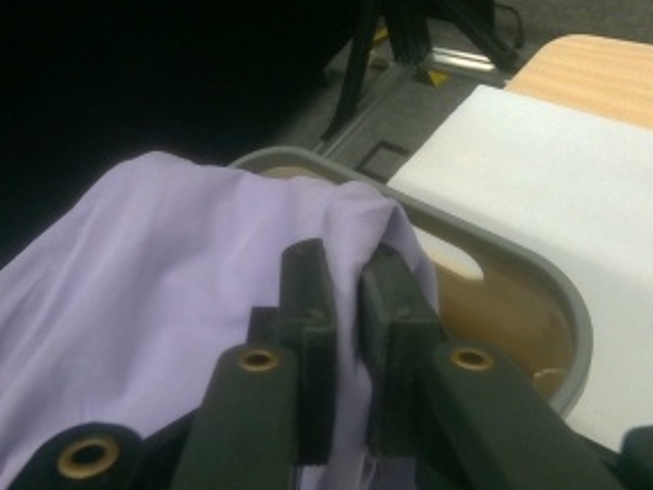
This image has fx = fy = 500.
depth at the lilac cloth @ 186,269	15.3 cm
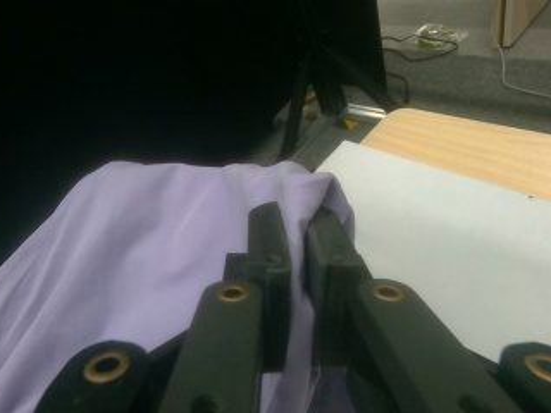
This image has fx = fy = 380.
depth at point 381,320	6.3 cm
